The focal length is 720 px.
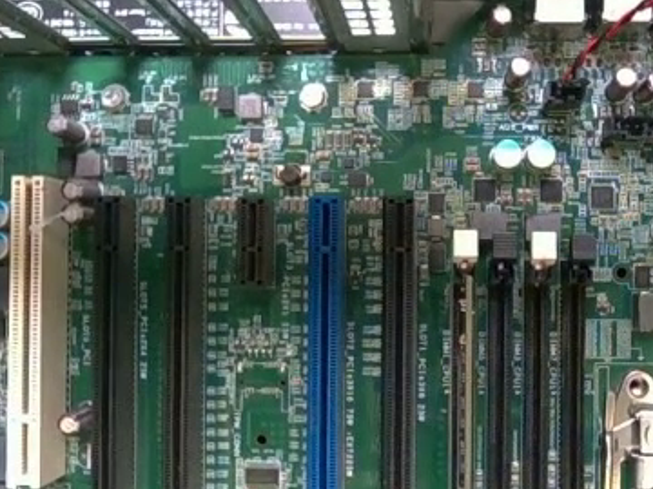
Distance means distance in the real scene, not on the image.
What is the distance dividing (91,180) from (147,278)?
0.108ft

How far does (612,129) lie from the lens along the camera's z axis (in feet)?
0.62

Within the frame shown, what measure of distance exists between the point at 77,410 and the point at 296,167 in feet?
0.30

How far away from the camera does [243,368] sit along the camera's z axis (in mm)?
211

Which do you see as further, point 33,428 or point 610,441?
point 33,428

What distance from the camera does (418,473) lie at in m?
0.20

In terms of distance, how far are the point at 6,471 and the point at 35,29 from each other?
121mm

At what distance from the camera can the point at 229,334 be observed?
212 millimetres

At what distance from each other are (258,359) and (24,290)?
6.6cm

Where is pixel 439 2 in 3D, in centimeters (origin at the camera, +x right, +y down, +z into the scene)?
(3.3, -7.0, 20.5)

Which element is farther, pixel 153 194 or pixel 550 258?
pixel 153 194

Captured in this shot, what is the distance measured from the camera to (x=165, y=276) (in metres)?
0.21

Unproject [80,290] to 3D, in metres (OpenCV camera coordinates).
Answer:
(-0.071, 0.014, 0.218)

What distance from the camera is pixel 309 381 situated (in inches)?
7.96

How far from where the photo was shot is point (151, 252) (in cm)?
21.6

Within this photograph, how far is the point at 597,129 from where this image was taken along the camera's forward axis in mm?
198

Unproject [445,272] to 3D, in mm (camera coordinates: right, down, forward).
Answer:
(34, 8, 203)

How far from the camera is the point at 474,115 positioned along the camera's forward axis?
20.4 centimetres

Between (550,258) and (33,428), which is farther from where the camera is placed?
(33,428)

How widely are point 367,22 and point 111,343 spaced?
0.373ft

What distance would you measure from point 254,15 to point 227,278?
7.4 cm
